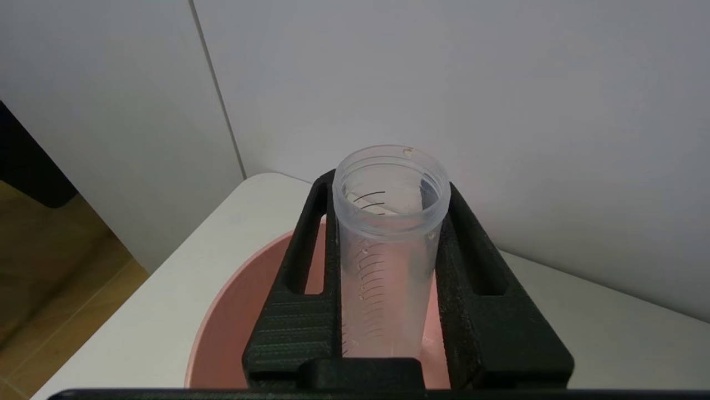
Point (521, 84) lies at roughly 8 inches from the camera.
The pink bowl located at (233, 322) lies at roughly 7 inches from the camera.
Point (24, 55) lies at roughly 15 inches from the camera.
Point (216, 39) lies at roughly 10 inches from the camera.
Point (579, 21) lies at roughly 6 inches from the camera.
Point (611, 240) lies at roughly 9 inches from the camera.
